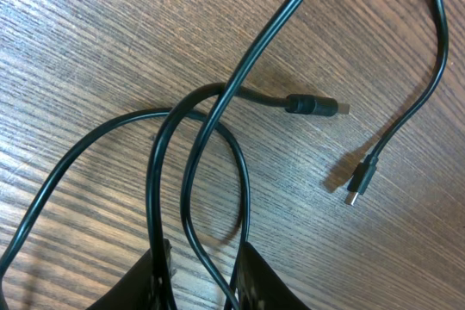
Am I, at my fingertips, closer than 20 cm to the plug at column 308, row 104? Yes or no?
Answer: yes
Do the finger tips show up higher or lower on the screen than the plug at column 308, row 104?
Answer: lower
